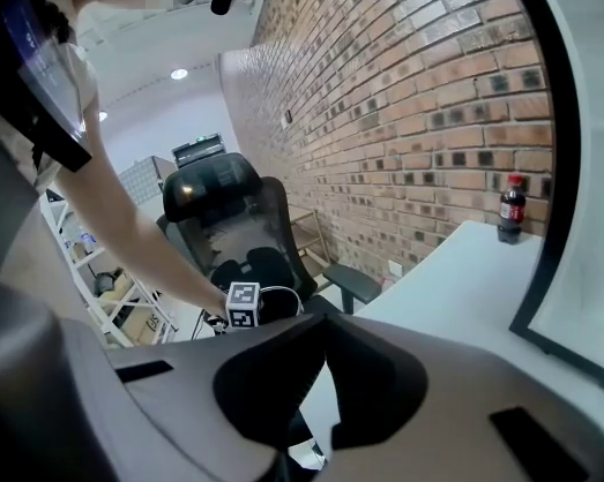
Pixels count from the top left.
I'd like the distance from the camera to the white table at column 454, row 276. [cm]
25.9

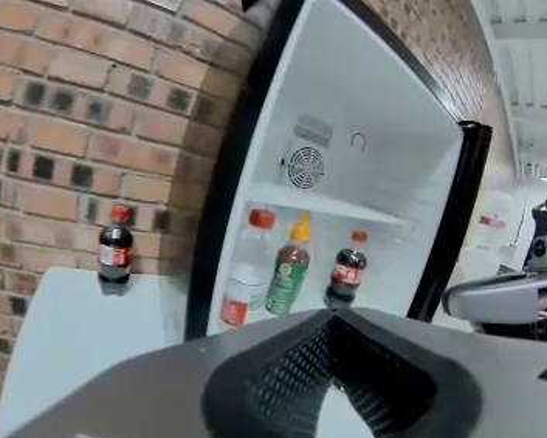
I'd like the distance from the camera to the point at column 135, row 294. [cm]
41.9

